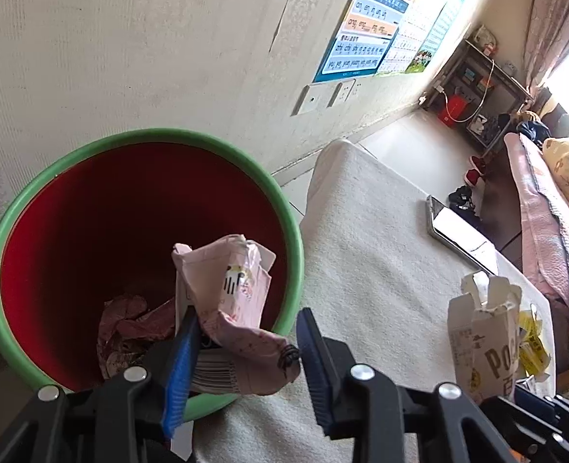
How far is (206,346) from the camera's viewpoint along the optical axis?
10.8 centimetres

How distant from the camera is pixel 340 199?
13.05 inches

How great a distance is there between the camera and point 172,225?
332 mm

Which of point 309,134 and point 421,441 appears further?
point 309,134

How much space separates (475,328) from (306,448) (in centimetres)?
14.1

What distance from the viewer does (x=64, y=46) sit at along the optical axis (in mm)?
191

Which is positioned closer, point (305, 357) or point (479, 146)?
point (305, 357)

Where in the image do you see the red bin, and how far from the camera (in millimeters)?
(135, 247), 344 millimeters

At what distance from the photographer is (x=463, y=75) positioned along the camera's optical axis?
1.947 meters

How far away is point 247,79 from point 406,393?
0.507 meters

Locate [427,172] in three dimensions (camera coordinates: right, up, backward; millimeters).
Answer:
(776, 318, -1477)

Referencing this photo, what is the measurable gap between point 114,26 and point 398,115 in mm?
1760

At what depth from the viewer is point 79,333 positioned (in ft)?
0.914

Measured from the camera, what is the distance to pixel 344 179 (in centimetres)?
35.7

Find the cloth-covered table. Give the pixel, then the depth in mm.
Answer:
[375,276], 287 mm

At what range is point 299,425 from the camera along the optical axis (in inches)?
7.20

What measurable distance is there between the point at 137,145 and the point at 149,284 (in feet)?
0.678

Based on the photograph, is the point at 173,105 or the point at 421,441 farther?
the point at 173,105

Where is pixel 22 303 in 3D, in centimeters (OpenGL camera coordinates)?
(-20.1, -5.4, -16.1)
